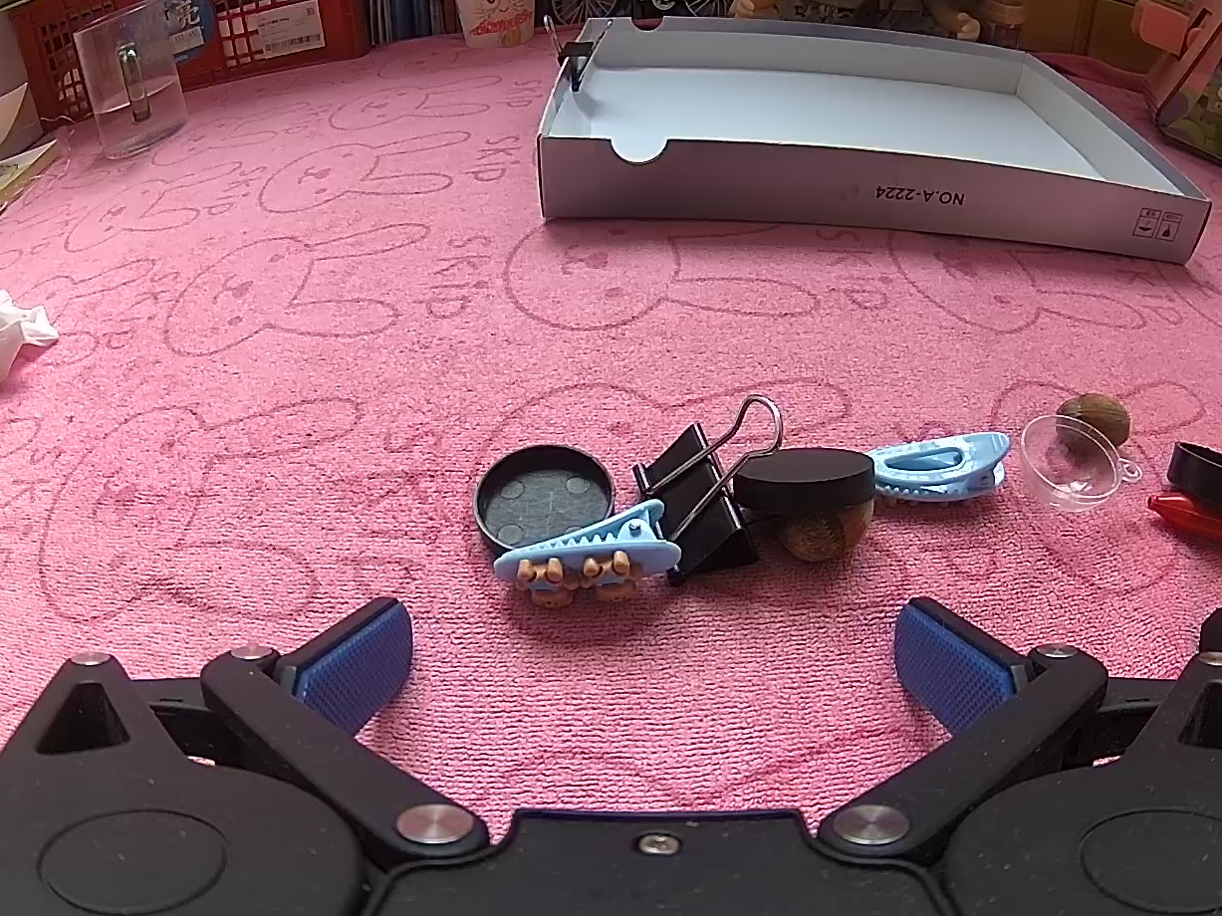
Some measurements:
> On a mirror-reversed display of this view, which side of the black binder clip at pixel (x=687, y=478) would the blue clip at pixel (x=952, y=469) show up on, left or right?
left
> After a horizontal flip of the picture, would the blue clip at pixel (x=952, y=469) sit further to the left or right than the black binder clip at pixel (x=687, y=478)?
left
